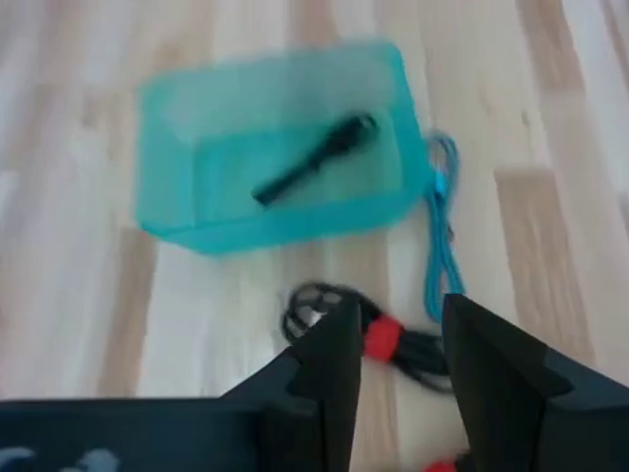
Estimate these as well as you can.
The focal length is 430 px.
**Question:** From fingertips to the translucent teal tray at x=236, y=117, what's the distance?
**Answer:** Approx. 0.303 metres.

